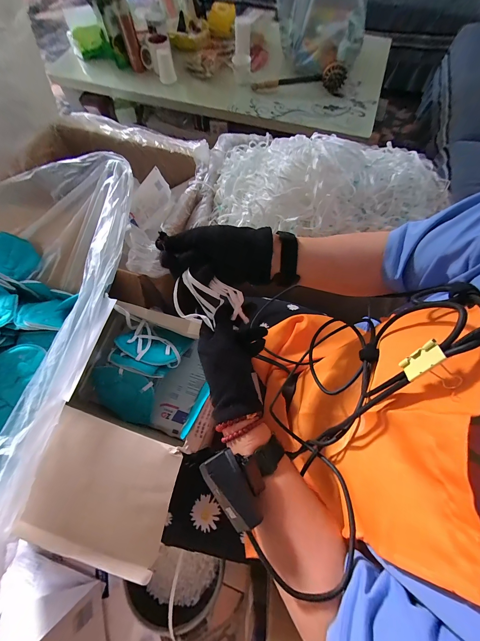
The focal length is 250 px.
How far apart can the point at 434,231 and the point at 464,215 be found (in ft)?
0.095

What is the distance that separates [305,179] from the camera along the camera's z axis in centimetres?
51.0

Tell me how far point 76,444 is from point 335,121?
1265 millimetres

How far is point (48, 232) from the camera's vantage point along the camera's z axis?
0.545m

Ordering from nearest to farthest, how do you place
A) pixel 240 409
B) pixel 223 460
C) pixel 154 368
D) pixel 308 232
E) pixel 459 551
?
pixel 459 551 < pixel 223 460 < pixel 240 409 < pixel 154 368 < pixel 308 232

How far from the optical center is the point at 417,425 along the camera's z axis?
7.47 inches

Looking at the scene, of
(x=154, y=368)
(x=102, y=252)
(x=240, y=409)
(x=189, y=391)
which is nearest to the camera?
(x=240, y=409)

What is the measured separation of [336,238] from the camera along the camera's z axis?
0.340 metres

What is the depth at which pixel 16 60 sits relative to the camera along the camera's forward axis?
2.089 feet

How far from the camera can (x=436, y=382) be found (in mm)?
203

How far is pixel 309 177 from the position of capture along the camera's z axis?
50.3cm

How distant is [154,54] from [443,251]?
4.292 ft

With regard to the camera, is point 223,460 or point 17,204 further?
point 17,204

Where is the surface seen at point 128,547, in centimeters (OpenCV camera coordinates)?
(-16.5, 33.6, 37.2)

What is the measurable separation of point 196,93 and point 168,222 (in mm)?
890

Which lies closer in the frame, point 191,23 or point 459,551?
point 459,551

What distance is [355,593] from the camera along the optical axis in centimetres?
21.1

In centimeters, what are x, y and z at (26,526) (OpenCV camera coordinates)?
(-32.2, 31.2, 37.9)

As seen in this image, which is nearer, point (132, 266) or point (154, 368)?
point (154, 368)

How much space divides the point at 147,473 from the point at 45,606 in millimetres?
717

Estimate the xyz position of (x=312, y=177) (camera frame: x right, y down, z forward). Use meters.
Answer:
(0.145, -0.286, 0.501)

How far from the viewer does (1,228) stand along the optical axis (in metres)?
0.565

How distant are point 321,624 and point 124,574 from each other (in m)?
0.298
